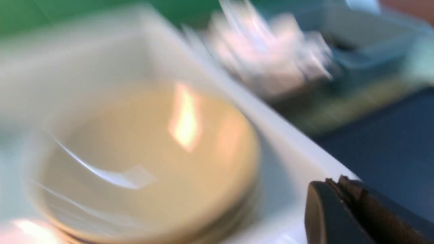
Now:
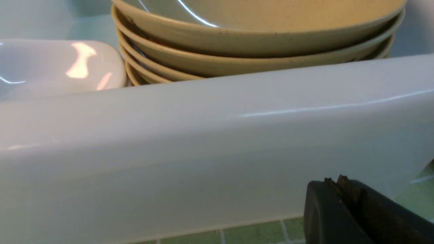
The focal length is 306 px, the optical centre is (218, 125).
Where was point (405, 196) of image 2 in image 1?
out of view
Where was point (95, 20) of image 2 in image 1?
[14, 148]
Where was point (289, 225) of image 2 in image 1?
out of view
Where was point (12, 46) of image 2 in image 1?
out of view
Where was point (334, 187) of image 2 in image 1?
on the gripper
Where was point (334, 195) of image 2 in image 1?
on the gripper
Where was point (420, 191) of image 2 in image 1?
out of view
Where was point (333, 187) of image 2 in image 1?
on the gripper
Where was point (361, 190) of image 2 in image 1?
on the gripper
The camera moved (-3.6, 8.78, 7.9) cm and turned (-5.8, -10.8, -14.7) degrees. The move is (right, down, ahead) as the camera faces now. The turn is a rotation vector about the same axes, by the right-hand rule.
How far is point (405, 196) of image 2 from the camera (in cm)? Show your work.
In image 1: out of view, so can't triangulate
Estimated depth ≈ 25.1 cm
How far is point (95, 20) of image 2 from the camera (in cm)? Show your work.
In image 1: (14, 148)
Lens distortion: small
Corrected for the turn = (14, 148) rotated by (5.8, 10.8, 14.7) degrees = (92, 76)
Shift in y = 76 - 20 = 56 px
Pixels from centre = 76 - 125 = -49 px
Depth = (focal length · move down - pixels from centre · move ahead) / shift = (306 · 8.78 - (-49) · 7.9) / 56 = (2686.68 - (-387.1)) / 56 = 3073.78 / 56 = 54.9 cm
